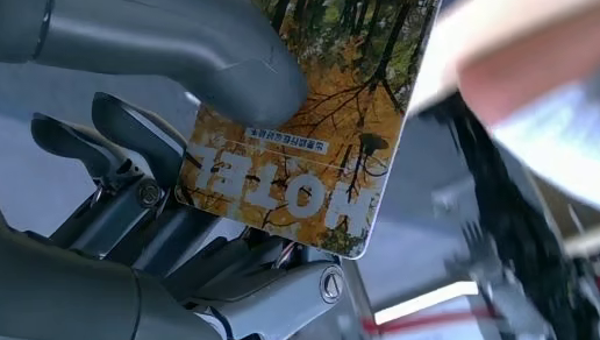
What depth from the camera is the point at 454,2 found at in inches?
15.97

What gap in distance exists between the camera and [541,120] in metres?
0.486

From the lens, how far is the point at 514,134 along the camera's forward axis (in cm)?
49.9

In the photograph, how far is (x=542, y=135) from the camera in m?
0.490

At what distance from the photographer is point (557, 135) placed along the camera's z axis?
48.6cm
